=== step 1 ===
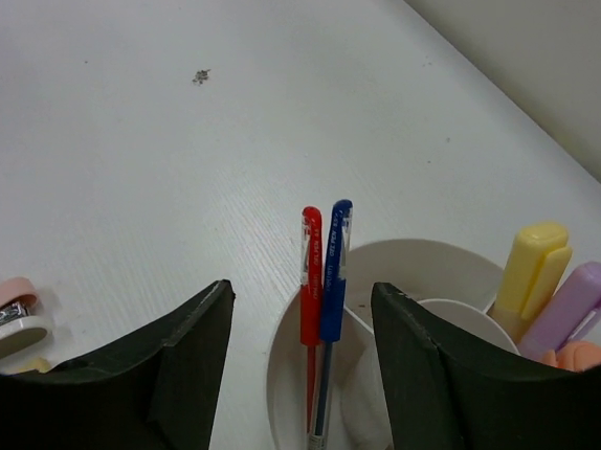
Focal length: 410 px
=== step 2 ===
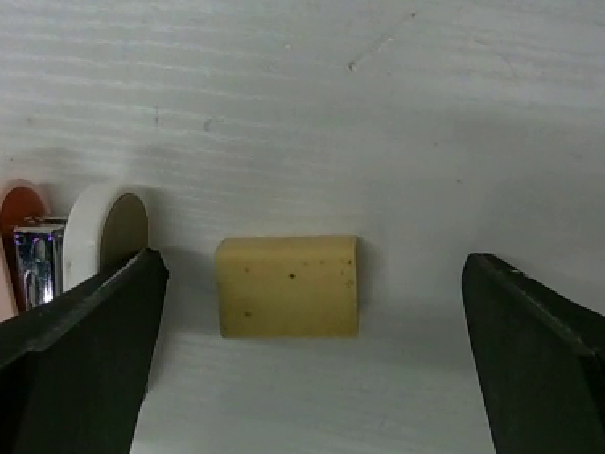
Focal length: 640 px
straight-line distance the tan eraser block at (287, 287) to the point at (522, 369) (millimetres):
57
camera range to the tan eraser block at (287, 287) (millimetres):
146
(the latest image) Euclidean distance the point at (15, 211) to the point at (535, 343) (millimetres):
111
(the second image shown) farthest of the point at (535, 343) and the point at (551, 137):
point at (551, 137)
